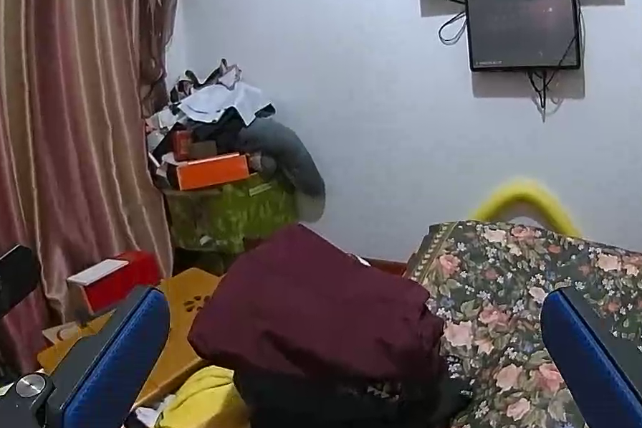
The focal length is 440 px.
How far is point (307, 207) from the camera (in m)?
1.927
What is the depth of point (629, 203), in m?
1.283
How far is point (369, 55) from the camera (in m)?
1.634
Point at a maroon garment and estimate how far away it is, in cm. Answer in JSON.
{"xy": [299, 306], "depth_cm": 52.7}
